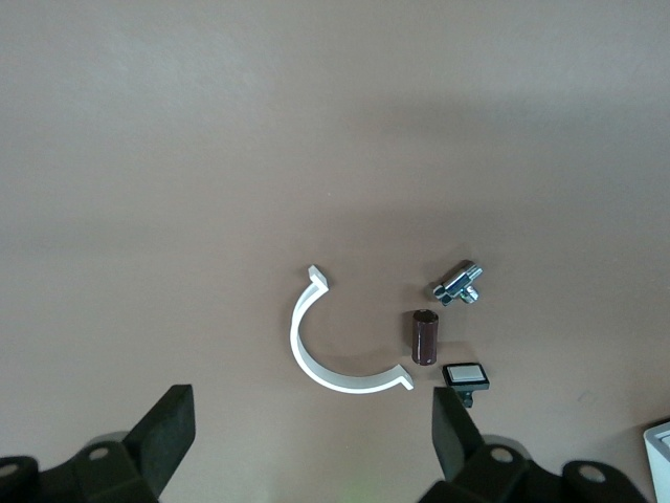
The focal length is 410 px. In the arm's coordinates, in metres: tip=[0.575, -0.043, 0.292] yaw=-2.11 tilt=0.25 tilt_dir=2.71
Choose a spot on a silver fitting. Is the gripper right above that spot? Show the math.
Silver fitting: at (456, 287)
Where the gripper would land: (320, 224)
Offset right in the image ≈ 0.150 m
Offset up in the image ≈ -0.074 m
Image right, in the arm's axes = (cos(yaw), sin(yaw)) = (cos(-2.11), sin(-2.11)) = (-0.513, -0.858)
Image up, in the arm's axes = (-sin(yaw), cos(yaw)) = (0.858, -0.513)
Move = offset right × image right + offset up × image up = 0.150 × (-0.513, -0.858) + (-0.074) × (0.858, -0.513) = (-0.140, -0.091) m
Target = tip + move = (0.575, -0.043) + (-0.140, -0.091) = (0.435, -0.134) m
Length of the move = √((-0.140)² + (-0.091)²) = 0.167 m
Lined up (within 0.02 m)? 0.167 ≥ 0.02, so no
